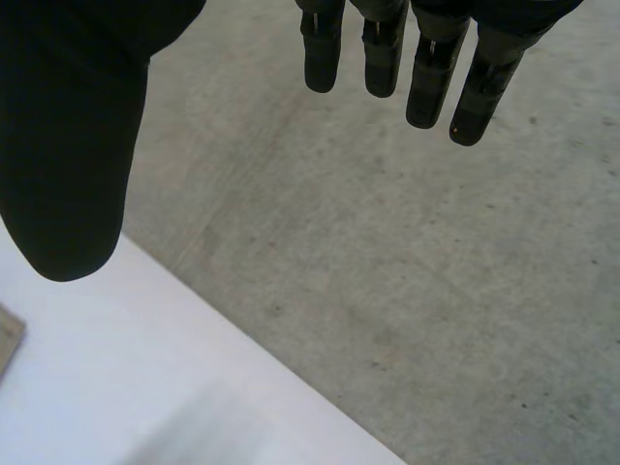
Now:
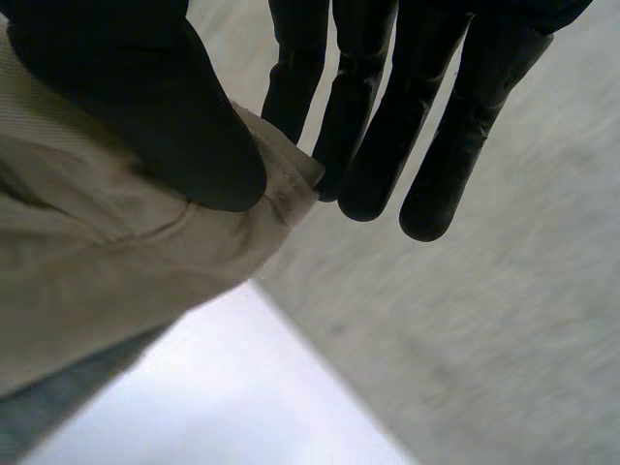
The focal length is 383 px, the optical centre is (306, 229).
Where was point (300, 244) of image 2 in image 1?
[224, 226]
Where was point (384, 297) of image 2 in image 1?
[319, 270]
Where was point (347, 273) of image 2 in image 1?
[278, 250]
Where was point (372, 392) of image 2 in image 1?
[318, 370]
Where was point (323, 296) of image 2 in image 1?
[255, 279]
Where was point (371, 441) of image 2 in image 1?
[322, 420]
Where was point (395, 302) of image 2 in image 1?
[332, 274]
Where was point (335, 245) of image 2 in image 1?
[263, 222]
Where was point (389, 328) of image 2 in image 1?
[328, 301]
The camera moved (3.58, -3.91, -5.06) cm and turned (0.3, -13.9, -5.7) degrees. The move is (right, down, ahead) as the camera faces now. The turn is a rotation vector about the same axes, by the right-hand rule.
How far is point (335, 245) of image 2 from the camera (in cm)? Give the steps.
In image 1: (263, 222)
Lens distortion: small
Without the rotation = (263, 222) rotated by (-0.3, 13.9, 5.7) degrees = (357, 224)
Shift in x = 357 - 335 = 22 px
Pixels from centre = 357 - 306 = 51 px
Depth = (focal length * move right - pixels from centre * move ahead) / shift = (383 * 3.58 - 51 * (-5.06)) / 22 = (1371.14 - (-258.06)) / 22 = 1629.2 / 22 = 74.1 cm
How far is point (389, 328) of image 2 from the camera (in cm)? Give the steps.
In image 1: (328, 301)
Lens distortion: small
Without the rotation = (328, 301) rotated by (-0.3, 13.9, 5.7) degrees = (416, 313)
Shift in x = 416 - 389 = 27 px
Pixels from centre = 416 - 306 = 110 px
Depth = (focal length * move right - pixels from centre * move ahead) / shift = (383 * 3.58 - 110 * (-5.06)) / 27 = (1371.14 - (-556.6)) / 27 = 1927.74 / 27 = 71.4 cm
